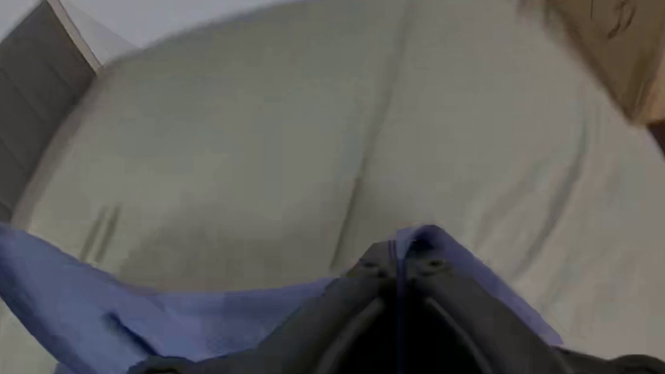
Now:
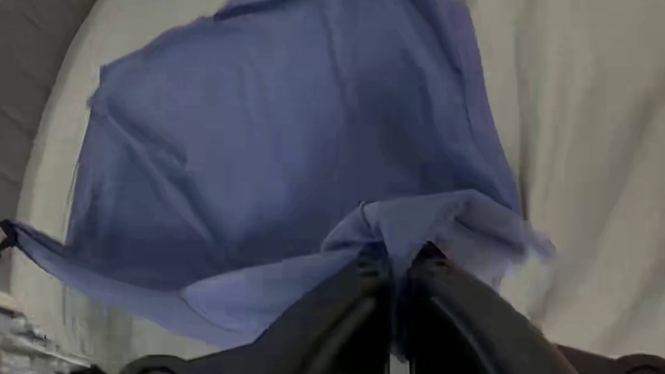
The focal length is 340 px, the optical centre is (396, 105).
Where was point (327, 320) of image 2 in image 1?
on the gripper
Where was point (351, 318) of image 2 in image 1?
on the gripper
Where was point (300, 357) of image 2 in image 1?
on the gripper
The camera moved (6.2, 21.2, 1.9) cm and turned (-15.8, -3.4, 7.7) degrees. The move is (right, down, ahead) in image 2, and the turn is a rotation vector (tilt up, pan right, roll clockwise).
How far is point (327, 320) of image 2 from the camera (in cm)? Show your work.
Same point in image 1: it moves with the camera, so can't triangulate
Depth ≈ 6.5 cm
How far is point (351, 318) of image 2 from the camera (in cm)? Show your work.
Same point in image 1: it moves with the camera, so can't triangulate
Depth ≈ 6.7 cm
